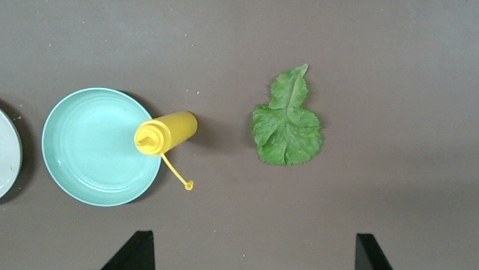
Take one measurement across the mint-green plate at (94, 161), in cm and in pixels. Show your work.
Real size ≈ 19.8 cm
Edges: (85, 88), (113, 205)
Size in pixels = √((113 − 85)² + (205 − 88)²) = 120 px
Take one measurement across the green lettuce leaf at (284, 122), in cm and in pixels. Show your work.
Real size ≈ 14.5 cm
Edges: (275, 79), (294, 164)
Size in pixels = √((294 − 275)² + (164 − 79)²) = 87 px
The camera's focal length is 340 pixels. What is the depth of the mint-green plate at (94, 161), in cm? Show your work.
Depth = focal length × real size ÷ size in pixels = 340 × 19.8 ÷ 120 = 56.1 cm
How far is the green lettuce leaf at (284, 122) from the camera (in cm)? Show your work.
Depth = focal length × real size ÷ size in pixels = 340 × 14.5 ÷ 87 = 56.7 cm
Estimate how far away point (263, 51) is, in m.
0.560
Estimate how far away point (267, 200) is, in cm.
59.0
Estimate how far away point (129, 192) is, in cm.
57.5
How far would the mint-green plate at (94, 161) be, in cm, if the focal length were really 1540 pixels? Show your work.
Depth = focal length × real size ÷ size in pixels = 1540 × 19.8 ÷ 120 = 254.1 cm
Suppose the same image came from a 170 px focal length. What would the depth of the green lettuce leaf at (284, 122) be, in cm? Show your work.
Depth = focal length × real size ÷ size in pixels = 170 × 14.5 ÷ 87 = 28.3 cm
